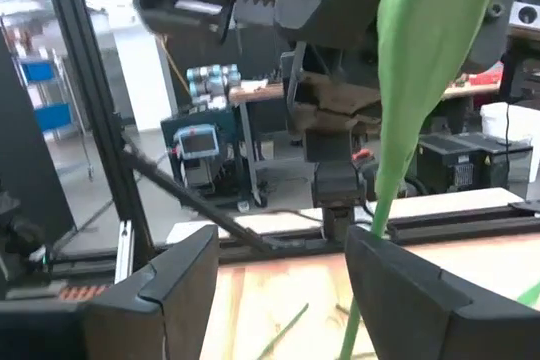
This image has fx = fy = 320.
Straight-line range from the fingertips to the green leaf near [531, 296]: 444 mm.
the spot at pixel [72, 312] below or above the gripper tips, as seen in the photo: Below.
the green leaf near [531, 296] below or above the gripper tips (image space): Below.
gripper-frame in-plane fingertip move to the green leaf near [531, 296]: 323 mm right, 211 mm down.
